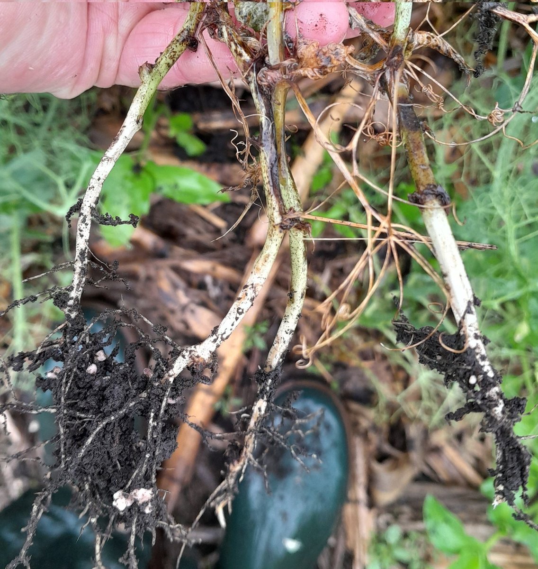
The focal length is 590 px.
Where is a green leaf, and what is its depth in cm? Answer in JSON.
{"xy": [185, 185], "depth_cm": 33.2}
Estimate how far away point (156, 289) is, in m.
0.372
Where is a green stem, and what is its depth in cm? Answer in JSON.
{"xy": [17, 285], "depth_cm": 35.2}
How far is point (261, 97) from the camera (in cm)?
23.8
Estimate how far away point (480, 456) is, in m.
0.368
